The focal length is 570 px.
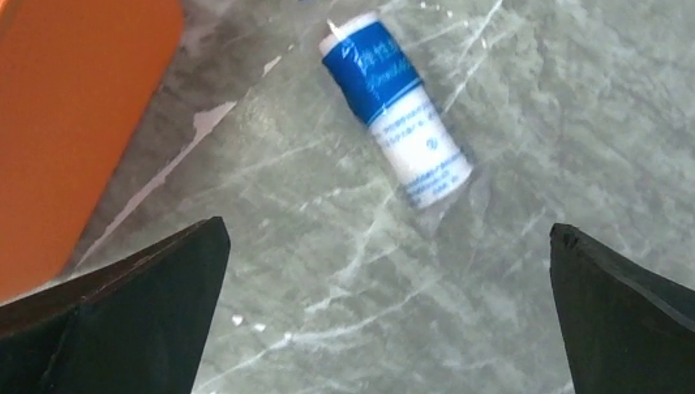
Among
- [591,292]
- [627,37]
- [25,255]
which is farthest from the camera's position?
[627,37]

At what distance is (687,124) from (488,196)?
105mm

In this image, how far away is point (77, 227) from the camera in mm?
253

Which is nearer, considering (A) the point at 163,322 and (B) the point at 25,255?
(A) the point at 163,322

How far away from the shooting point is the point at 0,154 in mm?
168

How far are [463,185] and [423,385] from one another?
3.75 inches

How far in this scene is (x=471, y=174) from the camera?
262 millimetres

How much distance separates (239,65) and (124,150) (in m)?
0.064

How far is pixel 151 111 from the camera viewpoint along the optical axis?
0.865 feet

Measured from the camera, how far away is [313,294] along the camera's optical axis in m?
0.266

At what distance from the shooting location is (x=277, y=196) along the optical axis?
0.867 feet

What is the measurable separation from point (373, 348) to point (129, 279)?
6.98 inches

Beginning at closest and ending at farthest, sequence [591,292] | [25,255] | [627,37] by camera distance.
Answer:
1. [591,292]
2. [25,255]
3. [627,37]

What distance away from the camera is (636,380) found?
0.090 m

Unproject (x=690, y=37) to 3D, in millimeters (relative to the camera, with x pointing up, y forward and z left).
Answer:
(78, 255, -167)

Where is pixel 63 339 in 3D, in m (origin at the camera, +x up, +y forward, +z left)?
(-0.020, 0.086, 0.040)

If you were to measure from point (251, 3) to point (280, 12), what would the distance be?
1.4 centimetres

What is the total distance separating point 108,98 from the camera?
0.711 ft

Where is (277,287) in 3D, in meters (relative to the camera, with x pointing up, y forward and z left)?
(-0.041, 0.266, 0.031)

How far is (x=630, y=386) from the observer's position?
93 mm

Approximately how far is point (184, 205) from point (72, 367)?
0.181 m

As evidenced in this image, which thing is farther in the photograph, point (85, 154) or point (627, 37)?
point (627, 37)

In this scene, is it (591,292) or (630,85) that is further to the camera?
(630,85)
